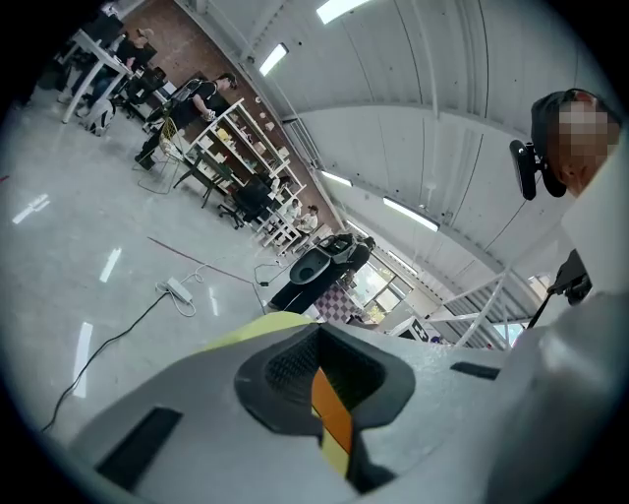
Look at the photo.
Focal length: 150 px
the point at <430, 238> distance from lens (centimeters) = 302
closer to viewer the point at <188, 181> vs the point at <271, 217> = point at <188, 181>
distance from camera to the point at <250, 205> (centimeters) = 287
